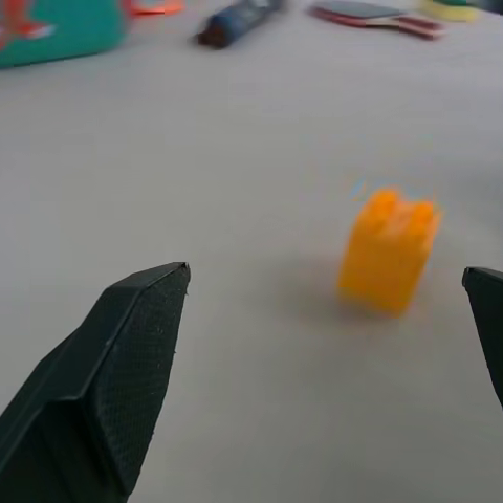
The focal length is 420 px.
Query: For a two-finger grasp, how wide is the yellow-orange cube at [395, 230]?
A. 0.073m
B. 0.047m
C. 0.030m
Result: C. 0.030m
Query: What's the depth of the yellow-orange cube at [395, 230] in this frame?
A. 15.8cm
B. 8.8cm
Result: A. 15.8cm
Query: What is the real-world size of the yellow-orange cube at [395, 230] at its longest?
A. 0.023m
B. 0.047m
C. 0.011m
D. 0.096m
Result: B. 0.047m
